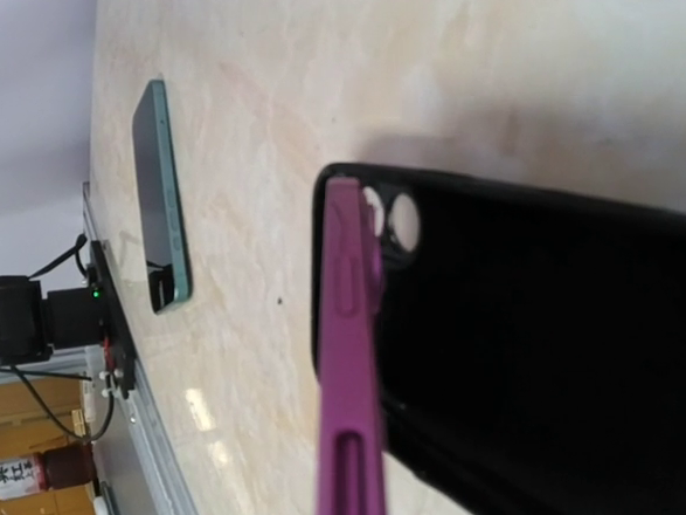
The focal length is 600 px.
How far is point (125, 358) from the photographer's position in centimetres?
53.4

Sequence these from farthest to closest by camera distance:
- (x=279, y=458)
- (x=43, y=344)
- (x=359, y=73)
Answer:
(x=43, y=344) > (x=279, y=458) > (x=359, y=73)

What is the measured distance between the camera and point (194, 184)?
1.065 ft

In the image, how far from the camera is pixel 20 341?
1.724 feet

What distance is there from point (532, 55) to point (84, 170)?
28.98 inches

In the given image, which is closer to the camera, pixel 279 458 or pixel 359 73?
pixel 359 73

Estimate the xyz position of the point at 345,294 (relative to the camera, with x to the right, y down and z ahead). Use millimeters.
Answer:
(0, 6, 96)

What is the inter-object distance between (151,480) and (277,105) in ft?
1.407

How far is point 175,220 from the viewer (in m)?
0.348

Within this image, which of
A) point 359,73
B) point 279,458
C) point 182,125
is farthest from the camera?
point 182,125

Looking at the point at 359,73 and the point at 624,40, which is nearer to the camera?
the point at 624,40

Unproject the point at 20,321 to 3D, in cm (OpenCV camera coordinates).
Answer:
(-31.0, 6.1, 52.9)

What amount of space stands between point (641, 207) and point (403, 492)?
118mm

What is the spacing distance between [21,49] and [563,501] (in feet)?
2.332

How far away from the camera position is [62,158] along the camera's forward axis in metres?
0.721

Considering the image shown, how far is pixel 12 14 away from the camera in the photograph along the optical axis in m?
0.587

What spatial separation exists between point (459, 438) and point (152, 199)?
0.945ft

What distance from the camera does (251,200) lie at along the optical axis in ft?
0.842

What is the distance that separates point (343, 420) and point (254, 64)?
7.95 inches

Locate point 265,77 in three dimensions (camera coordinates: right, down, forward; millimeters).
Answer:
(-31, -72, 234)

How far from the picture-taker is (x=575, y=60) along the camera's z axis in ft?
0.365

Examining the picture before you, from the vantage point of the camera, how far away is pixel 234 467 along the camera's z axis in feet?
1.043

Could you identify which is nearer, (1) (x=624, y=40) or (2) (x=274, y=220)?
(1) (x=624, y=40)
